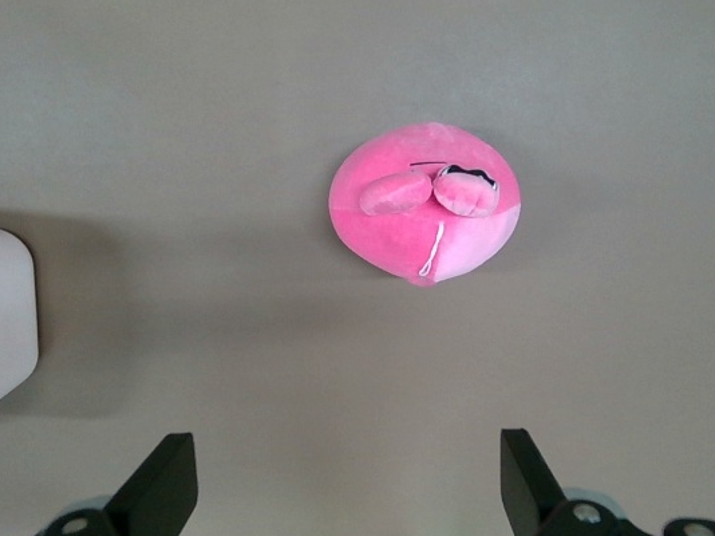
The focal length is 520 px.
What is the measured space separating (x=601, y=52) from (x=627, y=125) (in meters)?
0.083

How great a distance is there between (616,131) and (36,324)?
703 mm

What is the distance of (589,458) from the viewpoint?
645 millimetres

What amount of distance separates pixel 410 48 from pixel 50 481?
0.709 meters

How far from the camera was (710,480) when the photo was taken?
0.640 metres

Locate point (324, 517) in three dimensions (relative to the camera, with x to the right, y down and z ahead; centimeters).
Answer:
(-4.2, 32.8, 69.0)

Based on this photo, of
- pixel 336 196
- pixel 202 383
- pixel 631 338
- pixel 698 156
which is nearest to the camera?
pixel 336 196

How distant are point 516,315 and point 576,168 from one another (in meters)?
0.183

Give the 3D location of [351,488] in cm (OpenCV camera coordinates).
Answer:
(-0.7, 28.5, 67.8)

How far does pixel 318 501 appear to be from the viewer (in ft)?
2.248

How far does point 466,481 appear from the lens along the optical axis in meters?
0.664

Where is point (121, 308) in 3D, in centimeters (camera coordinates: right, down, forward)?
(-28.6, 4.9, 64.3)

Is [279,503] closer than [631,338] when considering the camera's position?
No

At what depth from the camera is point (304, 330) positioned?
2.076 ft

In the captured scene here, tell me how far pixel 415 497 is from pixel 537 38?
1.881 ft

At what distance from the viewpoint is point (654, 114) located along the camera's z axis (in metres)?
0.547

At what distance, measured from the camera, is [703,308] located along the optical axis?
59.2 cm

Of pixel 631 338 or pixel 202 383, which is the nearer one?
pixel 631 338

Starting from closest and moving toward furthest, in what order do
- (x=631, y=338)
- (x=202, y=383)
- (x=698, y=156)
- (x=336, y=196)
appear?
(x=336, y=196) < (x=698, y=156) < (x=631, y=338) < (x=202, y=383)

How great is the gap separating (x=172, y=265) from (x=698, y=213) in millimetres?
615

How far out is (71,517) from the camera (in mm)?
110

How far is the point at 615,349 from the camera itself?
61.1 cm

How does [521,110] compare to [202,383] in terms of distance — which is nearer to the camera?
[521,110]
